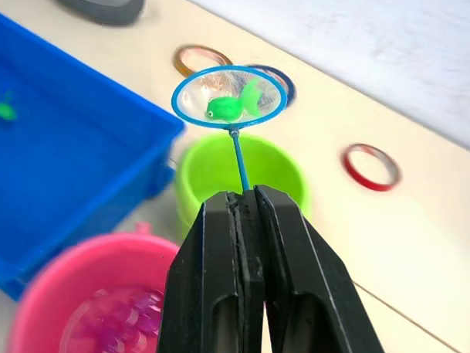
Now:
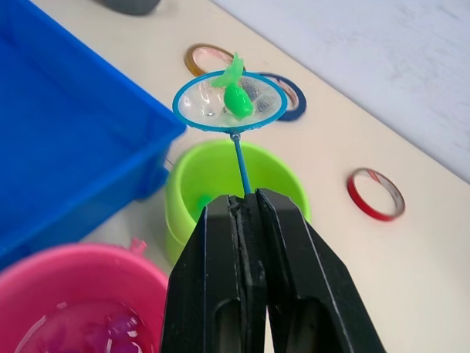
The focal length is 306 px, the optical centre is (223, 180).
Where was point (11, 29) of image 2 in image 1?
[9, 55]
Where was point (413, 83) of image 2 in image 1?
[396, 56]
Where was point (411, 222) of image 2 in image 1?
[409, 189]
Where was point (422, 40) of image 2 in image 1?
[400, 13]
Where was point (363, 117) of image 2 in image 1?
[352, 95]
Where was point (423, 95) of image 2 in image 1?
[407, 66]
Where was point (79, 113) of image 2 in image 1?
[83, 124]
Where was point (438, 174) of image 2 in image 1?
[431, 140]
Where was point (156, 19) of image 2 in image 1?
[141, 27]
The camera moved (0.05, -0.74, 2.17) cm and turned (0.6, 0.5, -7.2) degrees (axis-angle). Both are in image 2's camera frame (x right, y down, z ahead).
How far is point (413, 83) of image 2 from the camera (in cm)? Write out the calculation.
In image 1: (396, 56)
Lens distortion: small
Corrected for the turn = (396, 56) rotated by (-0.6, -0.5, 7.2) degrees = (406, 83)
Disparity in x = 406 - 413 = -7 px, too small to triangulate
Estimated depth ~ 55.7 cm
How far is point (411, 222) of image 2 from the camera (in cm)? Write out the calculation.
In image 1: (409, 189)
Lens distortion: small
Corrected for the turn = (409, 189) rotated by (-0.6, -0.5, 7.2) degrees = (403, 215)
Disparity in x = 403 - 411 = -8 px, too small to triangulate
Estimated depth ~ 42.9 cm
